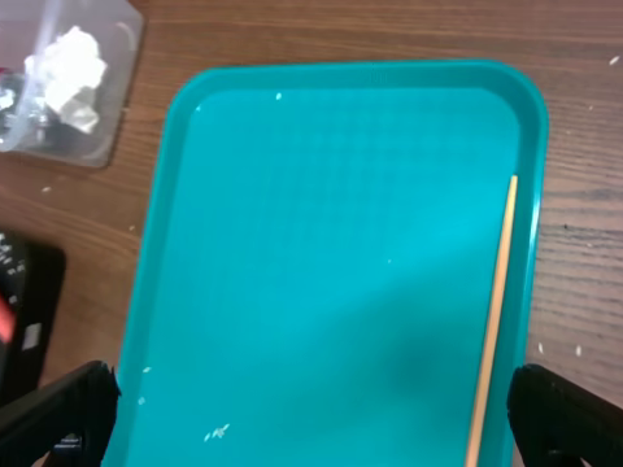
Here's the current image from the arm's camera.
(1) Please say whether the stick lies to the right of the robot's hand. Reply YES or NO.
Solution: YES
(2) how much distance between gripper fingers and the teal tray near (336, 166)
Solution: 245 mm
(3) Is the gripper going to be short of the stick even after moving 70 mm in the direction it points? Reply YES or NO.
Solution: YES
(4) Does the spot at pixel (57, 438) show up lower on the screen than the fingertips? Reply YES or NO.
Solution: YES
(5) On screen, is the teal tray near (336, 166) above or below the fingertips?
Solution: above
